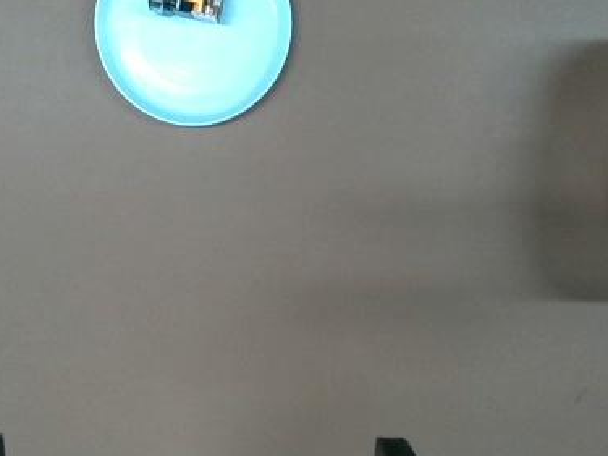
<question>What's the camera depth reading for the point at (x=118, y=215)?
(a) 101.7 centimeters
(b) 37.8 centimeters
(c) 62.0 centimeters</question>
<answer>c</answer>
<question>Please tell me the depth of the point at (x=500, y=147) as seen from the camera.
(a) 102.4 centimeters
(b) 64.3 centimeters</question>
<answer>b</answer>
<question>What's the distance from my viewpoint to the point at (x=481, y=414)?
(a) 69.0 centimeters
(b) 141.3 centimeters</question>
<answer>a</answer>
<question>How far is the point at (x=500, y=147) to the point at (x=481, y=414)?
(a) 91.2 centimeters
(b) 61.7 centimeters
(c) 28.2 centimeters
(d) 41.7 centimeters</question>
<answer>c</answer>
